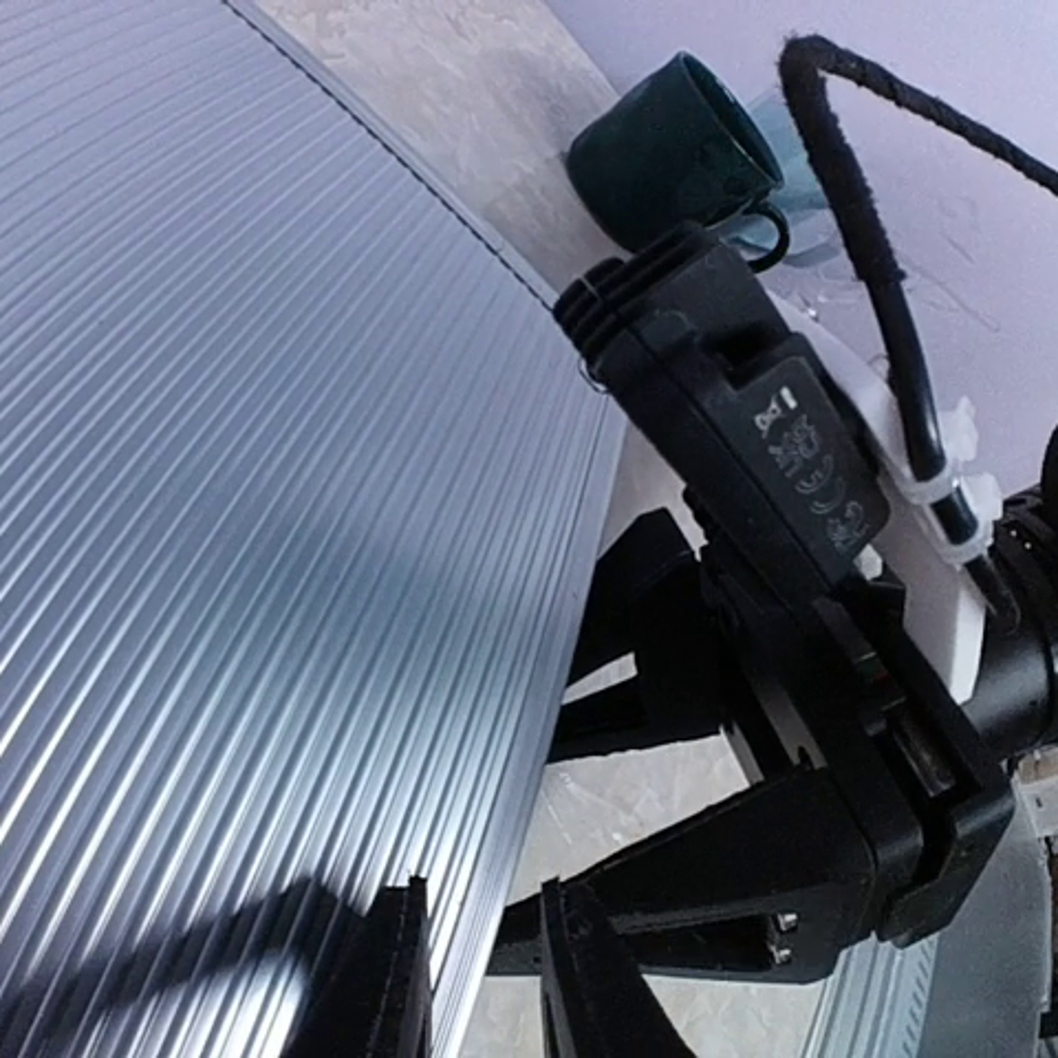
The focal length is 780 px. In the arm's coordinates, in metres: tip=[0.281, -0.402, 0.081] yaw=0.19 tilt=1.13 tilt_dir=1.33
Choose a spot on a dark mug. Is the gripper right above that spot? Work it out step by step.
Dark mug: at (675, 155)
Going straight down, the gripper lands at: (438, 917)
Gap right in the picture ≈ 0.141 m
Gap up in the picture ≈ 0.321 m
Picture right, in the arm's axes = (cos(yaw), sin(yaw)) = (cos(0.19), sin(0.19)) = (0.982, 0.189)
Picture up, in the arm's axes = (-sin(yaw), cos(yaw)) = (-0.189, 0.982)
Move = gap right × picture right + gap up × picture up = 0.141 × (0.982, 0.189) + 0.321 × (-0.189, 0.982) = (0.078, 0.342) m
New position = tip + move = (0.281, -0.402) + (0.078, 0.342) = (0.359, -0.060) m
Length of the move = √(0.078² + 0.342²) = 0.351 m
Lined up (within 0.02 m)? 0.351 ≥ 0.02, so no
